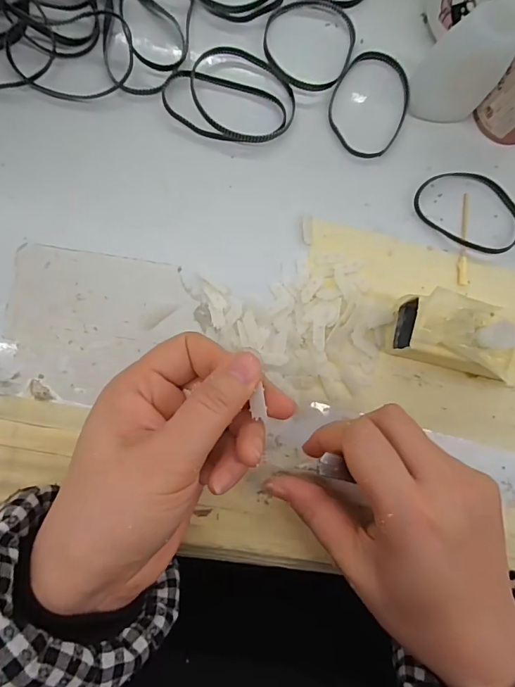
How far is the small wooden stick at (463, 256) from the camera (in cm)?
26.9
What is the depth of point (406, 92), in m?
0.267
